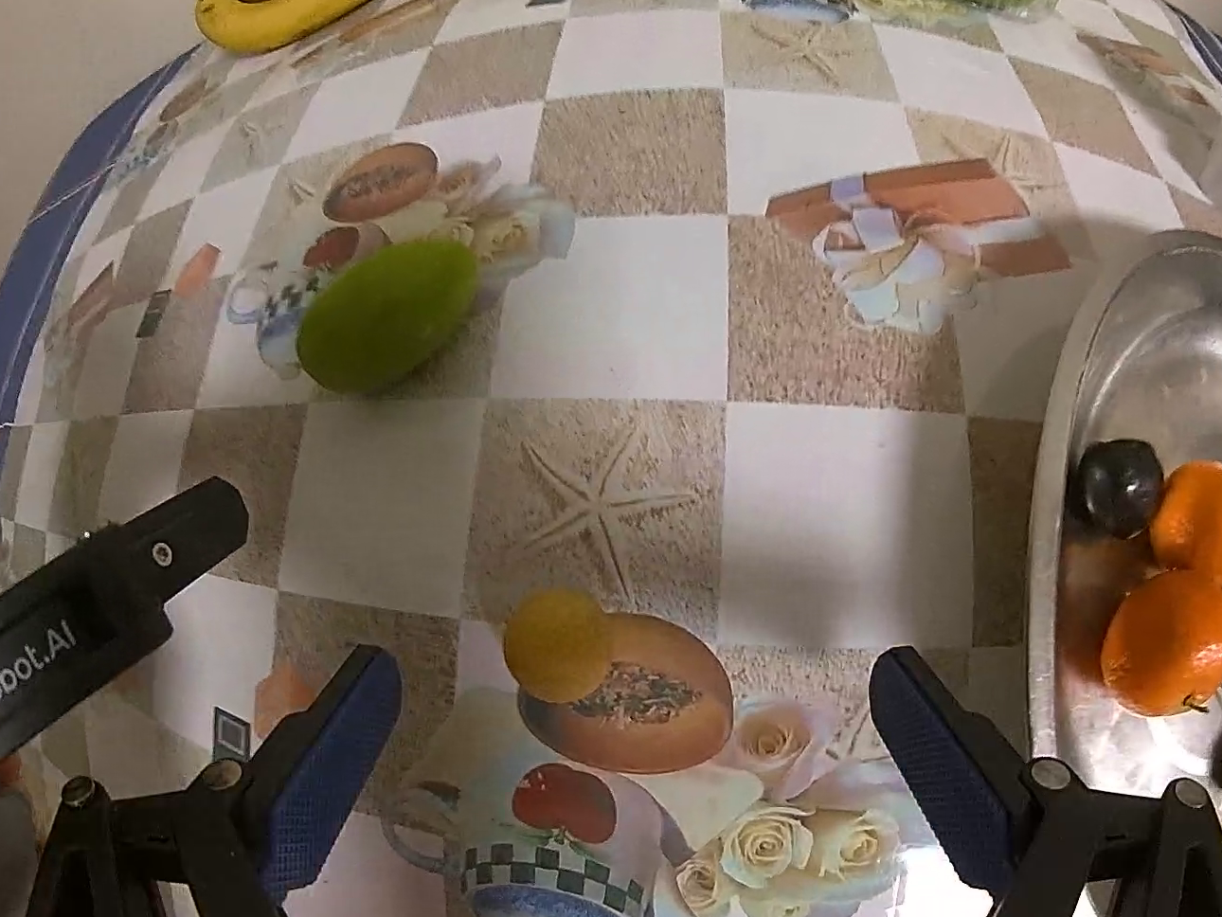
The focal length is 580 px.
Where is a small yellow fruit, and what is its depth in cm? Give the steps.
Pixel: (555, 645)
Edges: (557, 589), (557, 704)
Size in the image = 704 - 589 = 115 px
Real size ≈ 2.5 cm
Distance from the camera = focal length * real size / size in the image = 580 * 2.5 / 115 = 12.6 cm
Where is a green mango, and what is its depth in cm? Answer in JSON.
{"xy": [389, 313], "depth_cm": 13.6}
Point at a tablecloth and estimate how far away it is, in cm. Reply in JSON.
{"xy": [636, 161], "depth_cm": 16.7}
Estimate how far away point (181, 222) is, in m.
0.21
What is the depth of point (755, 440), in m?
0.14
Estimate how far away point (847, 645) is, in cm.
12.8
